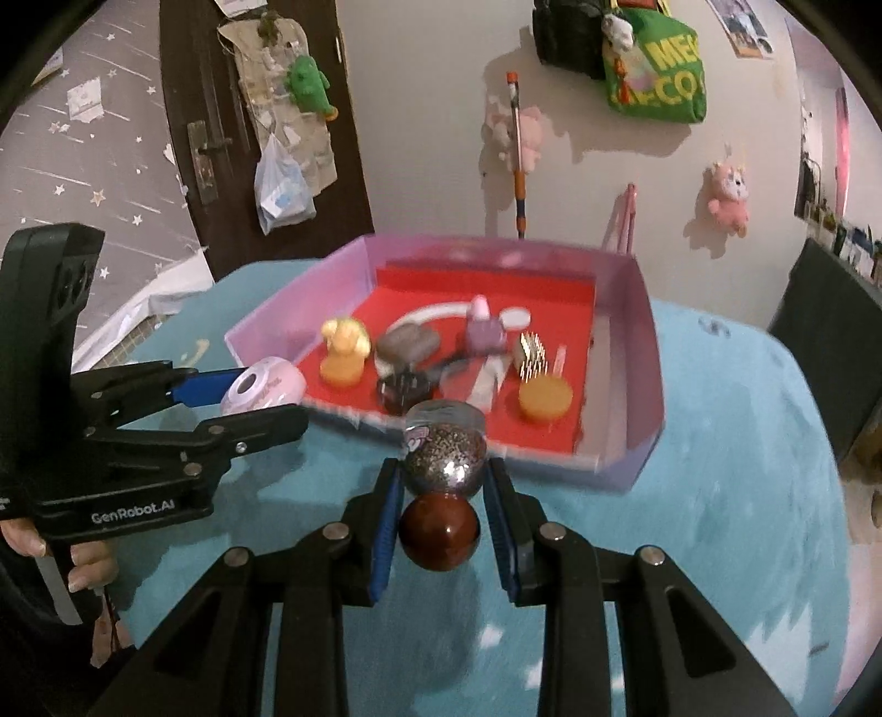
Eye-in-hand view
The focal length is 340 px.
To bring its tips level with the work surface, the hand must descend 0.069 metres.
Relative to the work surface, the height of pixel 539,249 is 0.057 metres.
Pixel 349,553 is 0.107 metres above the work surface.
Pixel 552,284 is 0.026 metres above the work surface.
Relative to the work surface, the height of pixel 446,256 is 0.042 metres.
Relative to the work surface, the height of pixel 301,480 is 0.000 metres.
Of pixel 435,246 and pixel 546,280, pixel 435,246 is higher.
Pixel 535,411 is 0.017 metres above the work surface.
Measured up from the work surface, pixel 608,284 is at 0.031 metres.
